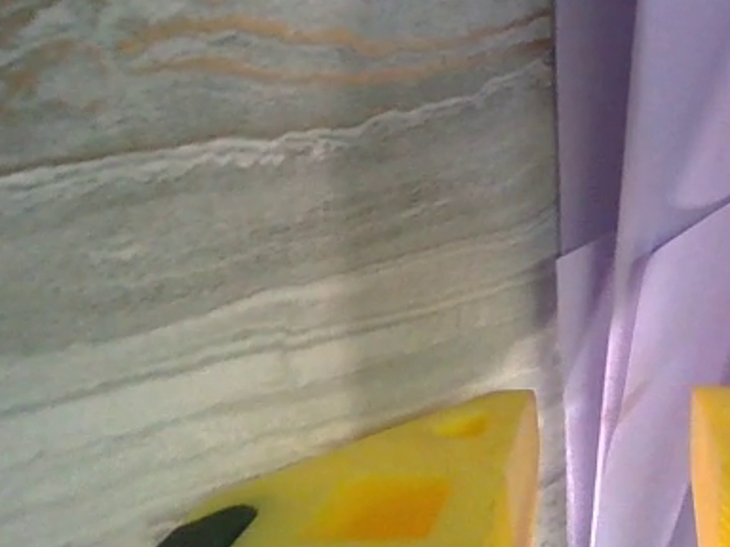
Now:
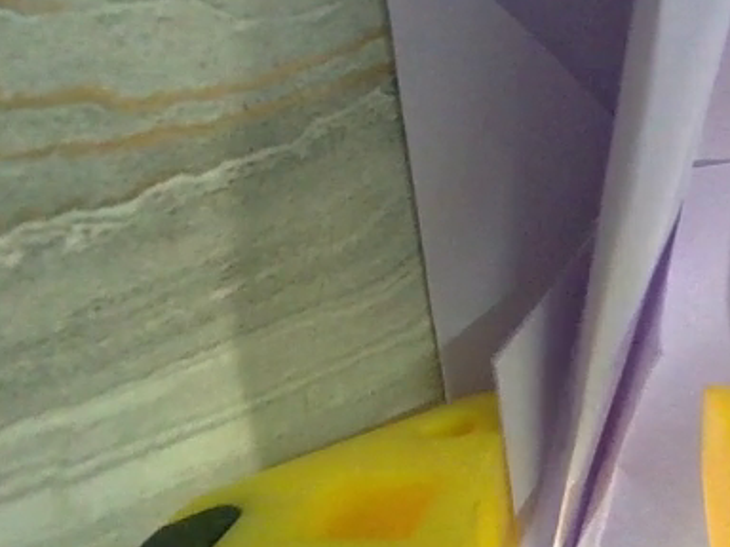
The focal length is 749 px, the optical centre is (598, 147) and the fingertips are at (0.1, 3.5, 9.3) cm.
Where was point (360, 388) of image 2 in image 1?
[500, 315]
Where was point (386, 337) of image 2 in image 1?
[524, 273]
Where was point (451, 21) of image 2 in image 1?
[601, 7]
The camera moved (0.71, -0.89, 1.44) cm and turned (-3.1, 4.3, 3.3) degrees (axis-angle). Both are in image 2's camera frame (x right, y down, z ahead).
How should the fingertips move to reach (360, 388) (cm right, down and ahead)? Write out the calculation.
In image 1: (500, 315)
Lens distortion: small
With the camera's turn undone = (500, 315) rotated by (3.1, -4.3, -3.3) degrees = (452, 282)
Shift in y = 282 - 388 = -106 px
Pixels from centre = 282 - 147 = 135 px
Depth = (focal length * move down - pixels from centre * move ahead) / shift = (749 * (-0.89) - 135 * 1.44) / (-106) = (-666.61 - 194.4) / (-106) = -861.01 / (-106) = 8.1 cm
Right of the camera = (x - centre x) * depth / focal length = (360 - 598) * 8.1 / 749 = -2.6 cm
Down from the camera = (y - centre y) * depth / focal length = (388 - 147) * 8.1 / 749 = 2.6 cm
Offset = (right, down, depth) - fingertips = (-2.6, 2.6, 8.1) - (0.1, 3.5, 9.3) = (-2.7, -0.9, -1.2) cm
Between the fingers? maybe
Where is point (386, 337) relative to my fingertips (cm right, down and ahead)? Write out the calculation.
In image 1: (524, 273)
Lens distortion: small
With the camera's turn undone = (524, 273) rotated by (3.1, -4.3, -3.3) degrees = (474, 238)
Shift in y = 238 - 337 = -99 px
Pixels from centre = 238 - 147 = 91 px
Depth = (focal length * move down - pixels from centre * move ahead) / shift = (749 * (-0.89) - 91 * 1.44) / (-99) = (-666.61 - 131.04) / (-99) = -797.65 / (-99) = 8.1 cm
Right of the camera = (x - centre x) * depth / focal length = (386 - 598) * 8.1 / 749 = -2.3 cm
Down from the camera = (y - centre y) * depth / focal length = (337 - 147) * 8.1 / 749 = 2.1 cm
Offset = (right, down, depth) - fingertips = (-2.3, 2.1, 8.1) - (0.1, 3.5, 9.3) = (-2.4, -1.4, -1.2) cm
Between the fingers? no
